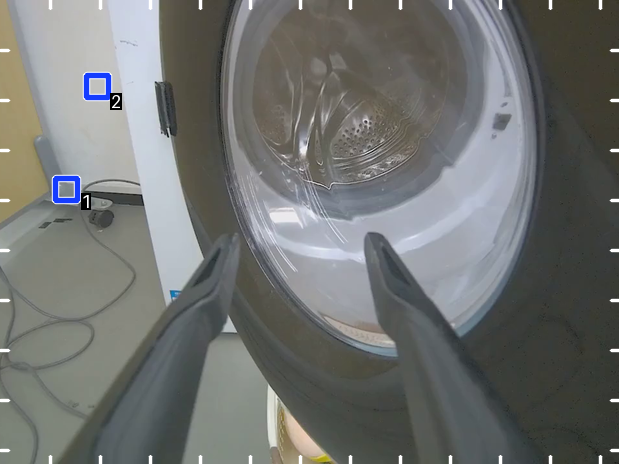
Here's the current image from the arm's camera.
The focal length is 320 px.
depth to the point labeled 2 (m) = 0.840
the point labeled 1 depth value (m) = 0.963
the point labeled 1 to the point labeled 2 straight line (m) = 0.347
